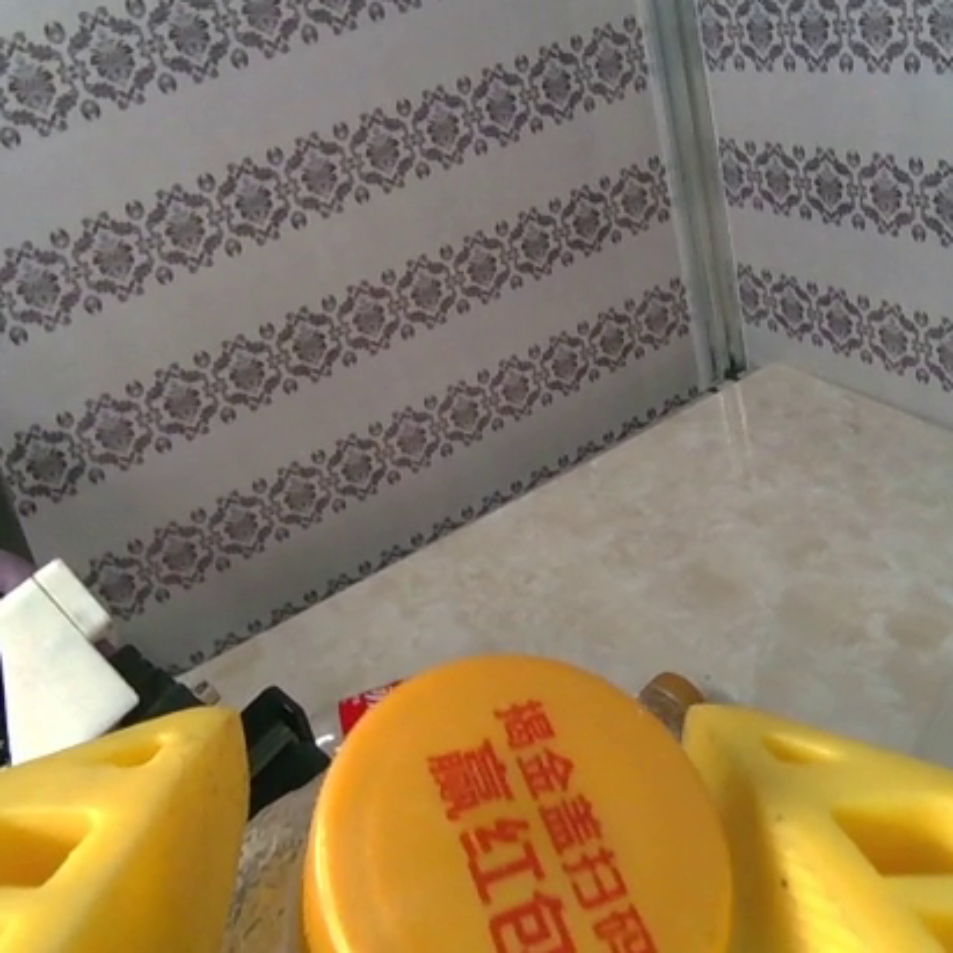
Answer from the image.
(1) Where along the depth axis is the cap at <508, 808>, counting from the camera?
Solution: Maybe 7.0 centimetres.
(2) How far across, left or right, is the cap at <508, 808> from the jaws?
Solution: Just about 0.3 centimetres right.
